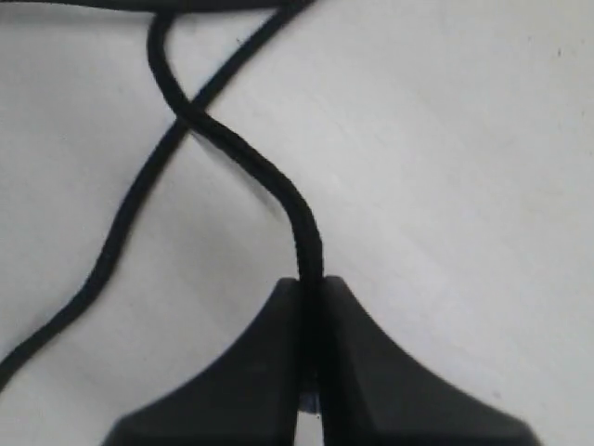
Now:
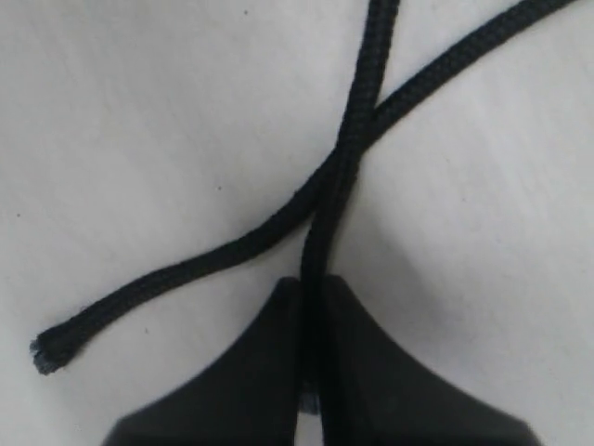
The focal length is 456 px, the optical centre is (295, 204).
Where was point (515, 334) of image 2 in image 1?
[222, 281]
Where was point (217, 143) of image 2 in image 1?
out of view
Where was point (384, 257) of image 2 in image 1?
[130, 255]
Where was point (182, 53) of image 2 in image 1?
out of view
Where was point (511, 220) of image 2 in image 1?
[201, 213]
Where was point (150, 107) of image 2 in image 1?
out of view
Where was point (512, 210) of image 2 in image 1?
[200, 207]
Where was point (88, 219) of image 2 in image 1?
out of view
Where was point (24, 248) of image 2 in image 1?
out of view
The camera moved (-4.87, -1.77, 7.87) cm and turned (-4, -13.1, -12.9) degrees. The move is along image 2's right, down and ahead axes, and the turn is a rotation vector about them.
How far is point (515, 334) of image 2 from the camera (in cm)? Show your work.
Match in image 1: (222, 281)
Lens distortion: small
With the camera's turn undone = (222, 281) rotated by (4, 13.1, 12.9) degrees = (315, 242)
Shift in x = 315 - 515 = -200 px
Pixels from centre = 315 - 295 = 20 px
Depth = (focal length * move right - pixels from centre * move ahead) / shift = (456 * (-4.87) - 20 * 7.87) / (-200) = (-2220.72 - 157.4) / (-200) = -2378.12 / (-200) = 11.9 cm
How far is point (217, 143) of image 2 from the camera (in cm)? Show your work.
Match in image 1: out of view, so can't triangulate
Depth by eye ~ 12.4 cm
